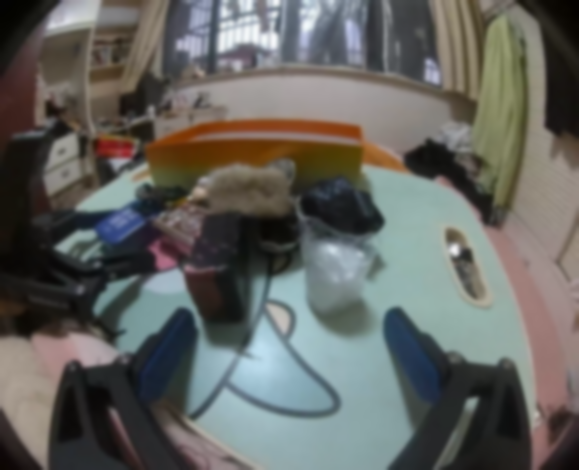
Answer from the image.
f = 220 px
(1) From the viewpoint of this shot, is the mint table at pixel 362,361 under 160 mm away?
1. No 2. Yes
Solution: 2. Yes
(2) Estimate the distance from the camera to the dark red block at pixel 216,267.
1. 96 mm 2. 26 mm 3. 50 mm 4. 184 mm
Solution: 1. 96 mm
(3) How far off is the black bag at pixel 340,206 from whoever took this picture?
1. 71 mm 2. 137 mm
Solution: 2. 137 mm
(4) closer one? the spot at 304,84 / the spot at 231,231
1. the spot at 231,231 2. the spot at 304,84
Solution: 1. the spot at 231,231
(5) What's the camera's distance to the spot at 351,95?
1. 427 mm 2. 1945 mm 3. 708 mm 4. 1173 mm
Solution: 4. 1173 mm
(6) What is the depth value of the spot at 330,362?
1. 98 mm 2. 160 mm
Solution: 1. 98 mm
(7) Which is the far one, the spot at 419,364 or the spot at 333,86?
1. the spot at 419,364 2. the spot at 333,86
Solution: 2. the spot at 333,86
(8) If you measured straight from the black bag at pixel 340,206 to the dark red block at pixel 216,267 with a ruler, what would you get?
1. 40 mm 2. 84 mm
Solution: 2. 84 mm
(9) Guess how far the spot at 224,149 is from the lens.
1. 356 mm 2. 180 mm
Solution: 2. 180 mm
